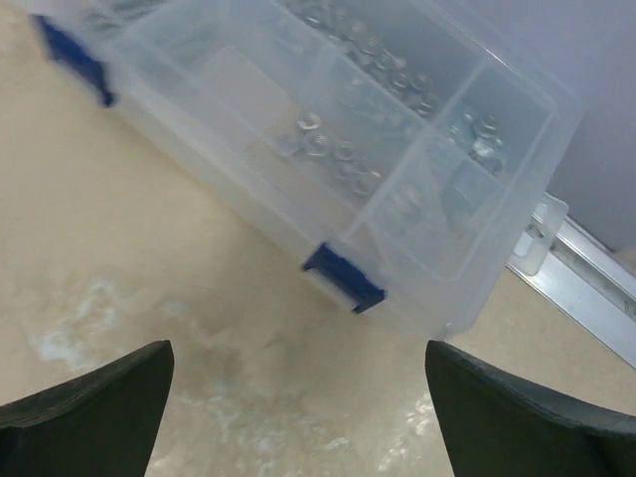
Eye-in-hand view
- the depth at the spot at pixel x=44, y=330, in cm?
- 18.1 centimetres.
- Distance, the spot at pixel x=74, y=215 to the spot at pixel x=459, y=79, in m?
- 0.189 metres.
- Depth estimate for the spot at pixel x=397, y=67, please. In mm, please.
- 205 millimetres.
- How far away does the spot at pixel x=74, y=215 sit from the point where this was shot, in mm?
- 188 millimetres.
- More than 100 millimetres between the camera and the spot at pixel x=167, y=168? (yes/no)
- Yes.
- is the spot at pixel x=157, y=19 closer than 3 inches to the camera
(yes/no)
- No.
